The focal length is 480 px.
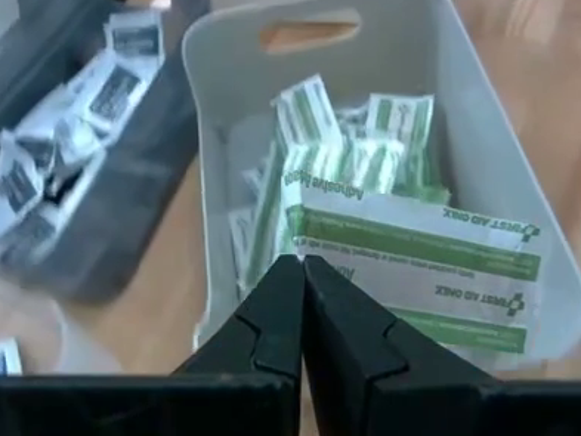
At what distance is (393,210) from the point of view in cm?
12.2

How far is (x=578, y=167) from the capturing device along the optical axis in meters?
0.27

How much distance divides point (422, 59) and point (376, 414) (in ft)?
0.79

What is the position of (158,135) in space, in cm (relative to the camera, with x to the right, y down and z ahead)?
(-8.0, -5.0, 28.6)

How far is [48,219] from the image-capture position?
0.909 ft

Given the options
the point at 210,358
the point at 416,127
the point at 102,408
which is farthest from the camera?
the point at 416,127

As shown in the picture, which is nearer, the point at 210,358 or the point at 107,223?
the point at 210,358

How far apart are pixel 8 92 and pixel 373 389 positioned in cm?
33.4

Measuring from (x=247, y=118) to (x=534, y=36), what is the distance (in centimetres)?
19.2

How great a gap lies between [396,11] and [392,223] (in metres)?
0.17

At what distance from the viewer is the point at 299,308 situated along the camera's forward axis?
0.08m

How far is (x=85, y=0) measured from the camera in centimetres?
30.7

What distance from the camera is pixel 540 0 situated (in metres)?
0.33

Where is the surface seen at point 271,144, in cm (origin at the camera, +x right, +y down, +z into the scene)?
(-1.2, -4.3, 28.0)

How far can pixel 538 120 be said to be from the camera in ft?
0.93

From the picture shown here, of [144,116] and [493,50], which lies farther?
[493,50]

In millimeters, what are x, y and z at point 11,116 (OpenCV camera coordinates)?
(-187, -68, 305)

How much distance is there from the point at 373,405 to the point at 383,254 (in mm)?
62

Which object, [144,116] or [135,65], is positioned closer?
[144,116]

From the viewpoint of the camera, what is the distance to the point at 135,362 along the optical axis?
0.803 ft

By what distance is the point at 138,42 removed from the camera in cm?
30.5

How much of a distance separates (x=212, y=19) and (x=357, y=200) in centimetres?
17.5

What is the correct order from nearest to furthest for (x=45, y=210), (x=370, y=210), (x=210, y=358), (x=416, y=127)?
(x=210, y=358) < (x=370, y=210) < (x=416, y=127) < (x=45, y=210)
